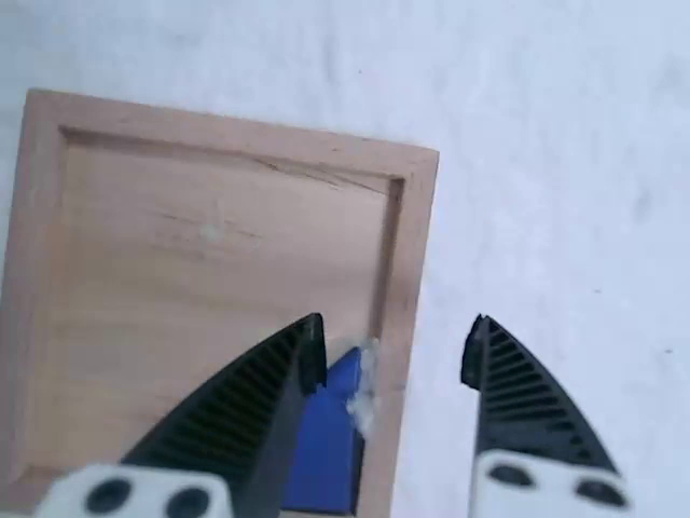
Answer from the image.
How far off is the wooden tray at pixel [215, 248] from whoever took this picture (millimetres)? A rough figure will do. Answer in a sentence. The depth of the wooden tray at pixel [215, 248] is 140mm.
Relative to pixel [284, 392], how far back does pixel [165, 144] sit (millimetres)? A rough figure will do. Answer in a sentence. Subtracting the depth of pixel [284, 392] from that of pixel [165, 144] gives 39mm.
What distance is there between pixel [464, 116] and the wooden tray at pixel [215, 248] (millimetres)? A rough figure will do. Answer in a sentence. In the real scene, pixel [464, 116] and the wooden tray at pixel [215, 248] are separated by 84mm, point to point.
